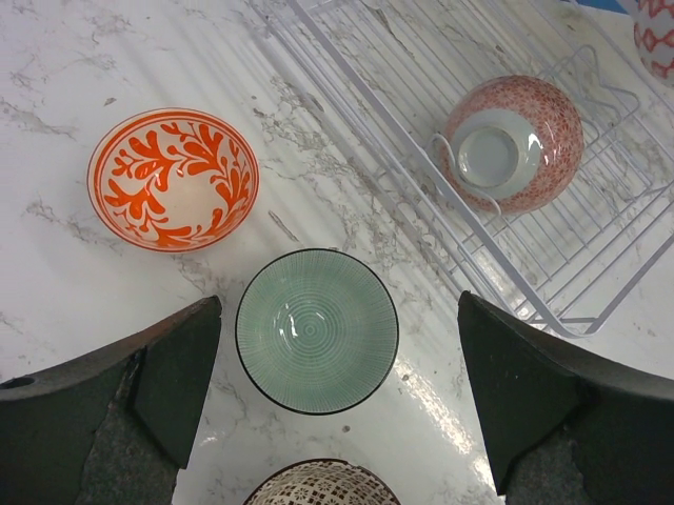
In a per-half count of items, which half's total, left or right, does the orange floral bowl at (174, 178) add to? left
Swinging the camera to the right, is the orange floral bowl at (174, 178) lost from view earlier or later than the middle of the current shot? earlier
